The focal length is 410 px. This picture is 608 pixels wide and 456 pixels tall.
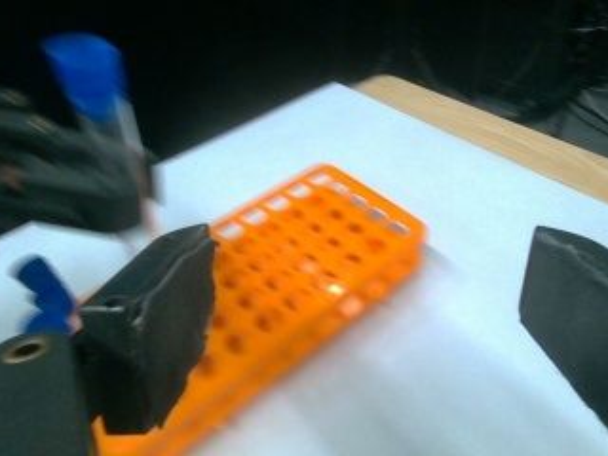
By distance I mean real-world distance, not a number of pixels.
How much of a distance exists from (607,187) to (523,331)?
0.714ft

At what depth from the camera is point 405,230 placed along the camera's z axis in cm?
30.2

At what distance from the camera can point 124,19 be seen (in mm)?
894

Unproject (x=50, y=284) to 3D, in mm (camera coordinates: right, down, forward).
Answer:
(-129, 29, 217)

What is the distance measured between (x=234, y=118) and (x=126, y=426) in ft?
3.94

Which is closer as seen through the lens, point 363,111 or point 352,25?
point 363,111

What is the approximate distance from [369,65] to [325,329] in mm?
1457

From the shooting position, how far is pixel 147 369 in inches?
2.65

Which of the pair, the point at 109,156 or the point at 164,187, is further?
the point at 164,187

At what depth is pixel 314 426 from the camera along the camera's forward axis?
0.26 metres

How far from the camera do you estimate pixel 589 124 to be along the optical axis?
4.819ft

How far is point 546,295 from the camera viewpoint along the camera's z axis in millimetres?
83

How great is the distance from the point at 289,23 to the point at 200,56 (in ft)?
1.05

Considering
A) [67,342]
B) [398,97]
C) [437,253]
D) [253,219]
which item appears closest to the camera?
[67,342]

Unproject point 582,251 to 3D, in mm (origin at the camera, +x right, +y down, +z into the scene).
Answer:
(53, 5, 76)

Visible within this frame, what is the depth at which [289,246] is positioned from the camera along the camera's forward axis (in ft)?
1.01

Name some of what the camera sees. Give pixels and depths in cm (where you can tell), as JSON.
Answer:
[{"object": "orange rack", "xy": [304, 257], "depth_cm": 29.5}, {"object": "blurred tube", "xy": [90, 65]}]

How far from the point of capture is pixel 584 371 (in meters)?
0.07
